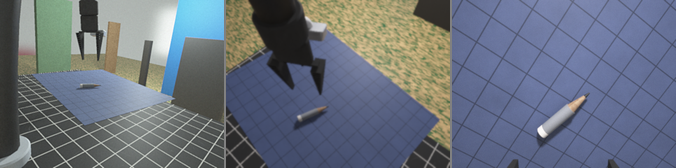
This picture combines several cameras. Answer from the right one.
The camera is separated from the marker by 21 centimetres.
